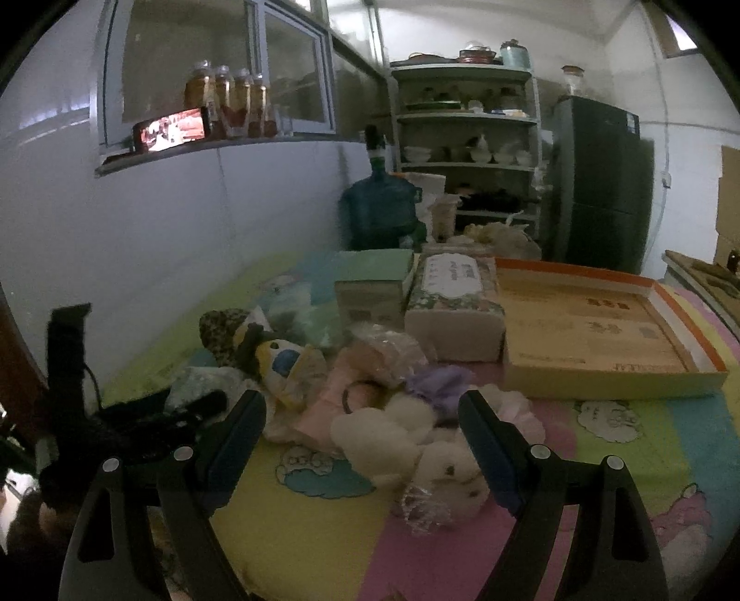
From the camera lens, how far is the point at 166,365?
28.9cm

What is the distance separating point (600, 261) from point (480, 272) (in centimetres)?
192.5

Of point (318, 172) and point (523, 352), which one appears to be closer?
point (523, 352)

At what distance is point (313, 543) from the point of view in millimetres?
125

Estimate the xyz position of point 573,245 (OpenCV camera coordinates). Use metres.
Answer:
(1.376, -0.465, 1.463)

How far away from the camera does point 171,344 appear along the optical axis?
33.2 centimetres

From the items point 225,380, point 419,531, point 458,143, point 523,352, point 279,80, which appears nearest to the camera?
point 419,531

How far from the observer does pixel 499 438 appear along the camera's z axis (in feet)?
0.247

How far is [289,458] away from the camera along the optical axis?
18.0cm

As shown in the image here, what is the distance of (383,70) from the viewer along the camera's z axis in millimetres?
1509

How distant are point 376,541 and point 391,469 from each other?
1.85 inches

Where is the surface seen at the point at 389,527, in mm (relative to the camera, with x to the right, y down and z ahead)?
(15, 122, 131)

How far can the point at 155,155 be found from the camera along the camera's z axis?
0.305 meters

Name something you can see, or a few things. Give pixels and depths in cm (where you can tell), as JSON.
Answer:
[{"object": "dark fridge", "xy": [601, 185]}, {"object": "pink pack", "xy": [324, 407], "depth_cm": 19.2}, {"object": "open cardboard box", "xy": [597, 333], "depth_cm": 23.7}, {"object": "tissue pack", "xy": [453, 301], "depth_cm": 22.6}, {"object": "blue water jug", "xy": [379, 213]}, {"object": "green box", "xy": [375, 287], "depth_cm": 25.7}]

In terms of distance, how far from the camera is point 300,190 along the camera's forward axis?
0.733m

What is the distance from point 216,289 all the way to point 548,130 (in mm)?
2326

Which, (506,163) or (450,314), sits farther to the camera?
(506,163)

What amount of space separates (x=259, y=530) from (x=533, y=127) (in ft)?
7.374
